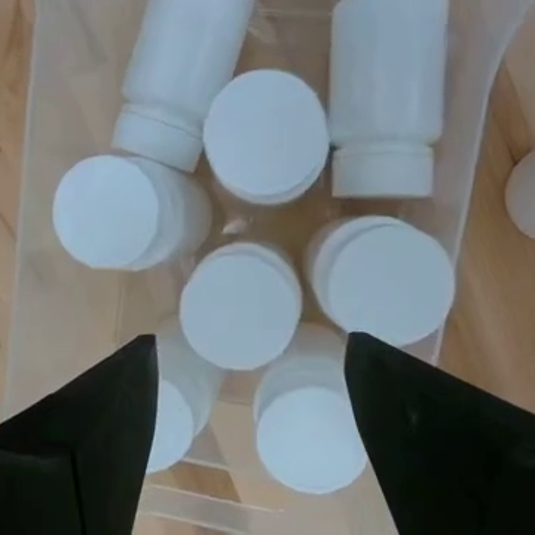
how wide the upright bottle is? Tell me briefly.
Roughly 3.7 centimetres.
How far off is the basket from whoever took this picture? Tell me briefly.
The basket sits about 23.8 centimetres away.
